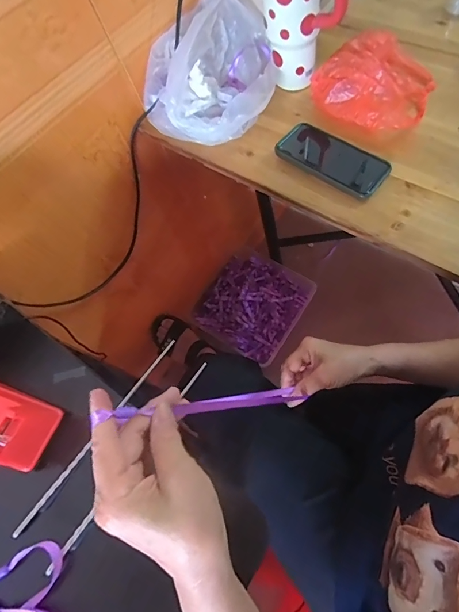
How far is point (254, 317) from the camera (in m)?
1.072
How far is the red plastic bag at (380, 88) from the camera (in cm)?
57.9
